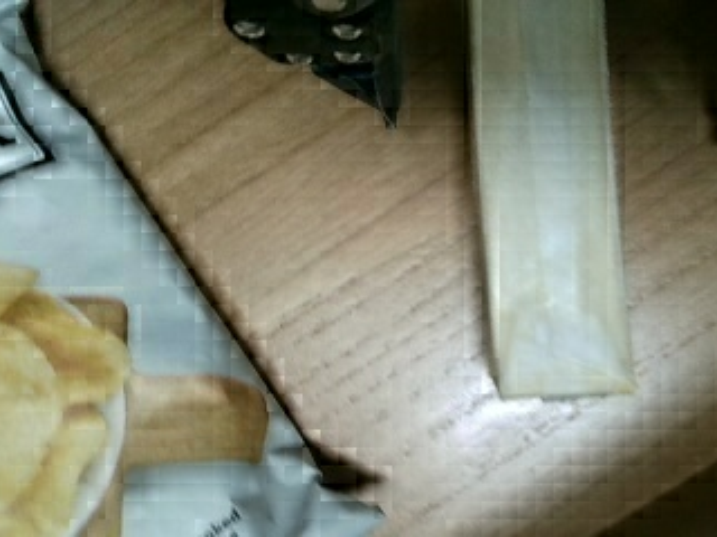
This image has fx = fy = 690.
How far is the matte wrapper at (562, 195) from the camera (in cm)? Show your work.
Actual span ≈ 3.1 cm
Endpoints: (478, 202), (616, 191)
Span in pixels = √((616 - 478)² + (202 - 191)²) = 138 px
Distance = focal length × actual span / span in pixels = 690 × 3.1 / 138 = 15.5 cm
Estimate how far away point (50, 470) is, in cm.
14.9
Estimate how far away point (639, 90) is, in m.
0.186
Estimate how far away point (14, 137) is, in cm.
17.0
